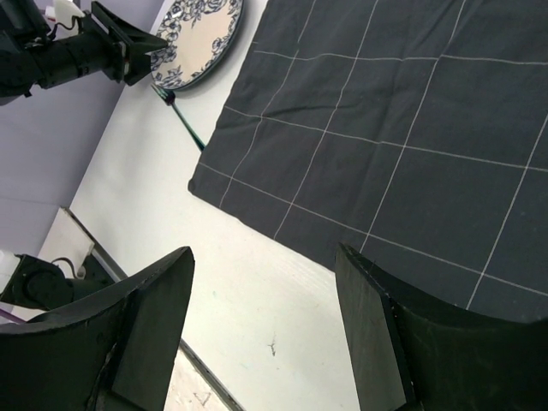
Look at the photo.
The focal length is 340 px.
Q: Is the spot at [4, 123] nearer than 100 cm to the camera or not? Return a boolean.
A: true
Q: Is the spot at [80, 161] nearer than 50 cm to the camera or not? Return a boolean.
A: false
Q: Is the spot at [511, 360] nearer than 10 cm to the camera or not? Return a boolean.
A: true
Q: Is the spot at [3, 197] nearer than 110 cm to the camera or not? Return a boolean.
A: true
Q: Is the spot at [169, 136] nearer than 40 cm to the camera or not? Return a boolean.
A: false
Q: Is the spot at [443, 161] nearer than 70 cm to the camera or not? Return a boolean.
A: true
